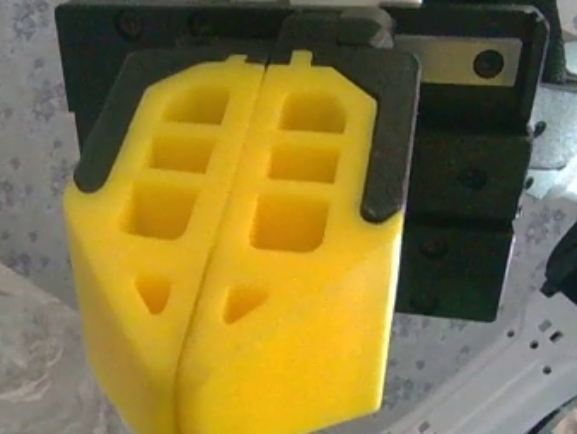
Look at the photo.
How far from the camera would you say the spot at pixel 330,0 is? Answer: 14.5 centimeters
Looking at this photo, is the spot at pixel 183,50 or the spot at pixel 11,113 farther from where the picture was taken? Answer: The spot at pixel 11,113
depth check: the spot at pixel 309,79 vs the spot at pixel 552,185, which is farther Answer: The spot at pixel 552,185
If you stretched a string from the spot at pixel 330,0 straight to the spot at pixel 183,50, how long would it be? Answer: 3.8 centimeters
